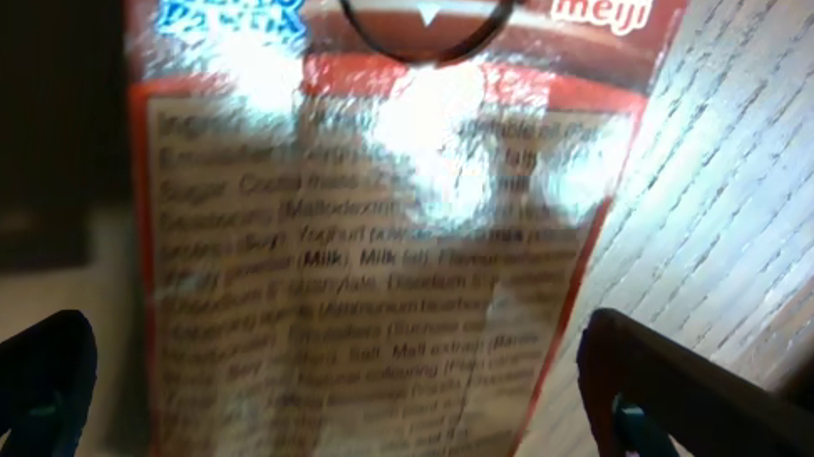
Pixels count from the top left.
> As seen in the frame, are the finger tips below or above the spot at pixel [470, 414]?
above
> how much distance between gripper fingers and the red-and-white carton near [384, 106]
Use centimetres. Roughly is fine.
6
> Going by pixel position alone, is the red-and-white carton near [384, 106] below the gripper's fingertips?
no
